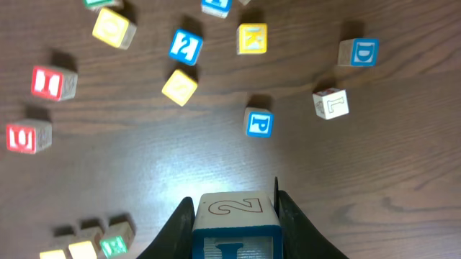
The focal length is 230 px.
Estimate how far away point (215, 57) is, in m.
0.289
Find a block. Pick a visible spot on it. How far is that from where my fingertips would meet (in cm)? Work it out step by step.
Where the fingertips would meet: at (227, 214), depth ≈ 9.5 cm
Block: at (357, 55), depth ≈ 27.1 cm
Ahead = object depth − fingertip depth = 27.1 − 9.5 = 17.6 cm
Right of the fingertips ≈ 15.2 cm
Down from the fingertips ≈ -12.1 cm
Total distance = √(ahead² + right² + down²) = √(17.6² + 15.2² + (-12.1)²) = 26.2 cm
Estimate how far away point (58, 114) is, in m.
0.291
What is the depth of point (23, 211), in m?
0.320
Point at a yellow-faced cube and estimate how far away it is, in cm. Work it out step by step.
Location: (180, 87)
Edges: (171, 99), (188, 76)
Size in the image = √((188 − 171)² + (99 − 76)²) = 29 px
Physical size ≈ 3.2 cm
Depth = focal length × physical size ÷ size in the image = 230 × 3.2 ÷ 29 = 25.4 cm
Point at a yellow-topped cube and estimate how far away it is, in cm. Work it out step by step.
Location: (114, 29)
Edges: (107, 42), (121, 15)
Size in the image = √((121 − 107)² + (42 − 15)²) = 30 px
Physical size ≈ 3.2 cm
Depth = focal length × physical size ÷ size in the image = 230 × 3.2 ÷ 30 = 24.5 cm
